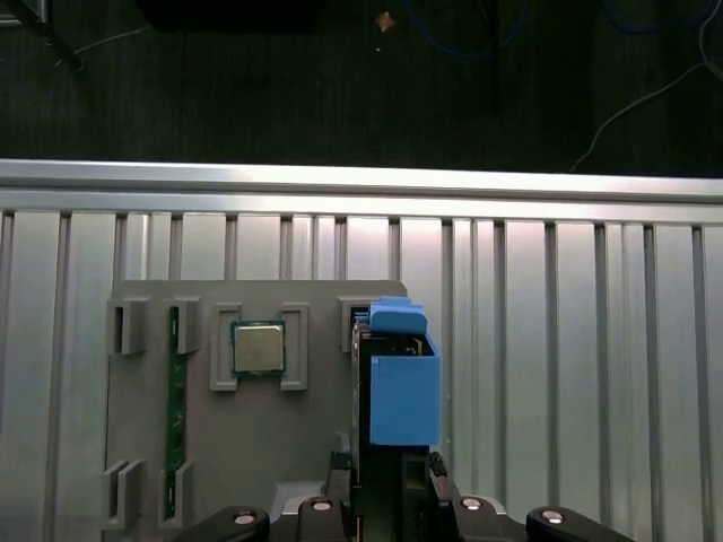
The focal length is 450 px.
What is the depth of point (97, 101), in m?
1.083
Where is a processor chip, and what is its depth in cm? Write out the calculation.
Position in the image: (257, 341)
Opposite edges: (231, 349), (282, 347)
Size in pixels = sqrt((282 - 231)^2 + (349 - 347)^2) = 51 px
Physical size: about 3.4 cm
Depth = focal length * physical size / size in pixels = 450 * 3.4 / 51 = 30.0 cm
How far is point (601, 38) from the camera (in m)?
1.207
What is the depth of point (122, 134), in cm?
108.0
